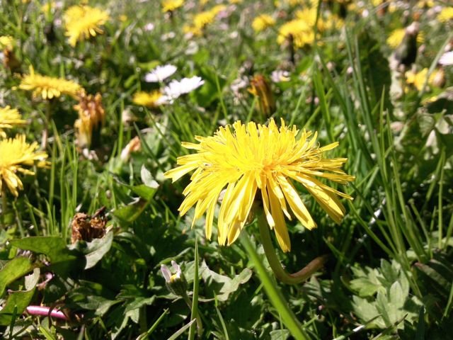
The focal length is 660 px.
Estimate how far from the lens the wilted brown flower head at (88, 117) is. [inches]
11.3 in.
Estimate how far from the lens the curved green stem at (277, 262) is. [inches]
7.1 in.
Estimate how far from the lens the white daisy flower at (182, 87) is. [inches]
11.4 in.
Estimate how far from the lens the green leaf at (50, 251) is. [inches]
7.8 in.
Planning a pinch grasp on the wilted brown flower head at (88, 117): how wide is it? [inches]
0.4 in.
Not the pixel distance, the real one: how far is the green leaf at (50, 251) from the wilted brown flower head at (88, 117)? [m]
0.101 m.
